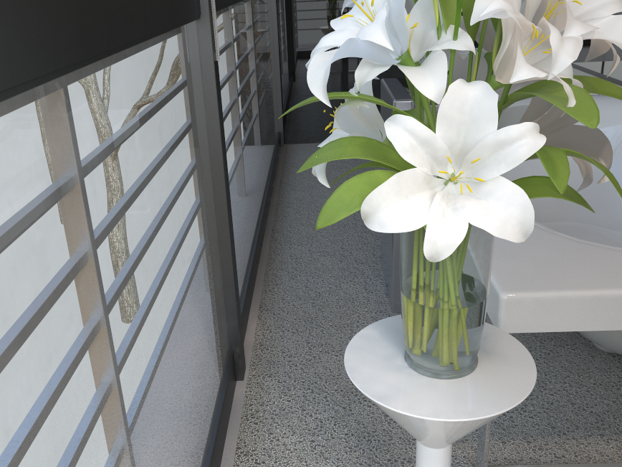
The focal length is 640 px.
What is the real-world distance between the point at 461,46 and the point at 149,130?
890 millimetres

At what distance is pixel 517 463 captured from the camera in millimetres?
1487

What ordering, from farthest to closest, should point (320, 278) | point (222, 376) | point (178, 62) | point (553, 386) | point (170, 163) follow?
point (178, 62)
point (320, 278)
point (222, 376)
point (553, 386)
point (170, 163)

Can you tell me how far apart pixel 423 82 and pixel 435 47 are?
5 centimetres

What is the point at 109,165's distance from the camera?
27.9 ft

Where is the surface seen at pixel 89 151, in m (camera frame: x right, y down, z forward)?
(-0.59, -0.22, 1.67)

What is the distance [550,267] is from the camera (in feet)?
4.23

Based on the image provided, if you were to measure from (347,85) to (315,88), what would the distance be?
3494 millimetres

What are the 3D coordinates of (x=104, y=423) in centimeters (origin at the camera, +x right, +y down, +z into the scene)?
(-97, 89, 299)

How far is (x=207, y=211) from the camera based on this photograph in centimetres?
227

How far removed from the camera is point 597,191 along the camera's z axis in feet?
9.09

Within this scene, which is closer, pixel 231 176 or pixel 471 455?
pixel 471 455

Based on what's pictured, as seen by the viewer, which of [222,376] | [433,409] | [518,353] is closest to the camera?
[433,409]

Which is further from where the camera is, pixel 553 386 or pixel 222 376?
pixel 222 376

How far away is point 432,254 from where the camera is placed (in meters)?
0.74

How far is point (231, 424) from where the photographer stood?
5.41 feet

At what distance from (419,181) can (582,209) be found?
2257 millimetres

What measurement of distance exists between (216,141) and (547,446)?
108cm

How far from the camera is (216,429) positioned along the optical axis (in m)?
1.48

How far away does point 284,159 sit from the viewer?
3.93 metres

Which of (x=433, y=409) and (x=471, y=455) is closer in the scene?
(x=433, y=409)

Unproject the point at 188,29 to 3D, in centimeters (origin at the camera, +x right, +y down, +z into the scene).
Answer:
(-46, -76, 234)

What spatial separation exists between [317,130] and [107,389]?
2146mm
